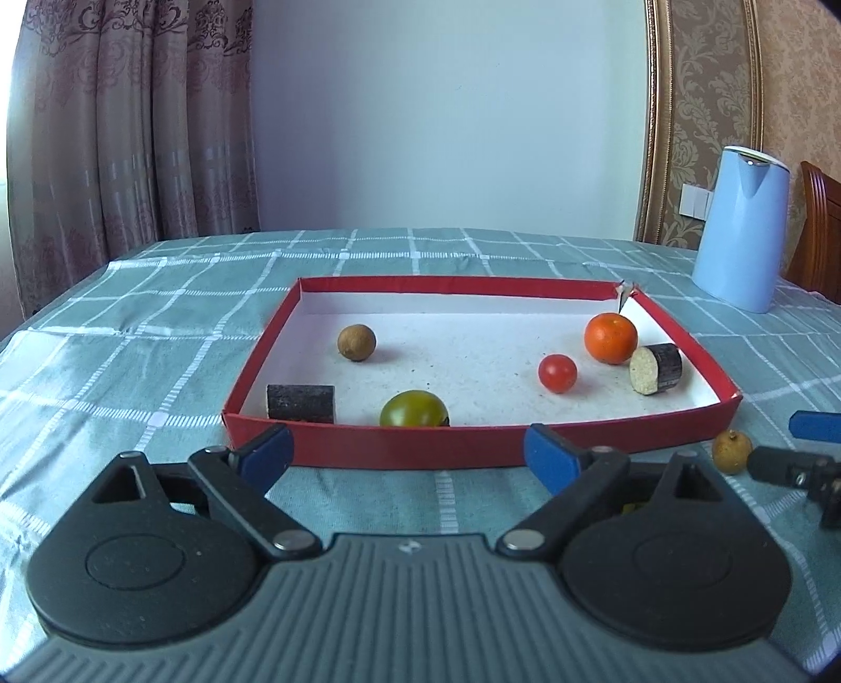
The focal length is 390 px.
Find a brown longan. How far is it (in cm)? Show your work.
Position in the image: (357, 343)
Edges: (337, 343), (376, 343)
Size in the image = 376 - 337 = 39 px
True size ≈ 2.7 cm
Depth = focal length * true size / size in the image = 390 * 2.7 / 39 = 27.0 cm
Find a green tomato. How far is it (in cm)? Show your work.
Position in the image: (413, 409)
Edges: (382, 409), (446, 409)
Size in the image = 446 - 382 = 64 px
True size ≈ 3.2 cm
Depth = focal length * true size / size in the image = 390 * 3.2 / 64 = 19.5 cm
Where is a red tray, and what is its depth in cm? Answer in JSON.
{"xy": [368, 447], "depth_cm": 17.9}
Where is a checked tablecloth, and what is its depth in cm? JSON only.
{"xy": [132, 326], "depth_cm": 31.4}
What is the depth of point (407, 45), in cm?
92.0
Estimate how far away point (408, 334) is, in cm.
31.2
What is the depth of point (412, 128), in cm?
103.8
